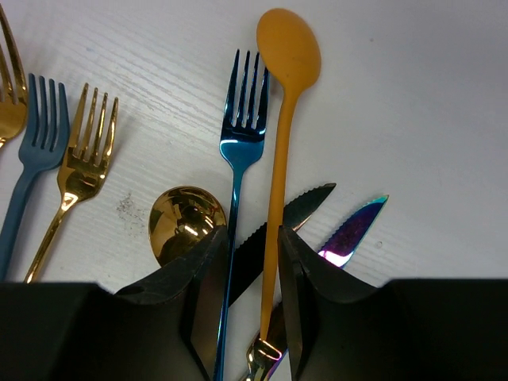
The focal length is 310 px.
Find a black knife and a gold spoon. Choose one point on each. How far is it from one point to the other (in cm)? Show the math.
Black knife: pixel (306, 202), depth: about 17.2 cm
Gold spoon: pixel (184, 217), depth: about 14.9 cm
Offset in the image plane: about 6.2 cm
Depth offset = 17.2 - 14.9 = 2.3 cm
Straight-line distance = sqrt(offset in the image plane^2 + depth offset^2) = sqrt(6.2^2 + 2.3^2) = 6.6 cm
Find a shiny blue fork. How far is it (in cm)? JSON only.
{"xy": [242, 149], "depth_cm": 16.9}
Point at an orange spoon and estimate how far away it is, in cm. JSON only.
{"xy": [287, 48], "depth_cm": 16.0}
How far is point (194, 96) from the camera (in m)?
0.169
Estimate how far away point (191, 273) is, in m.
0.087
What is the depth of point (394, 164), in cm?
17.7
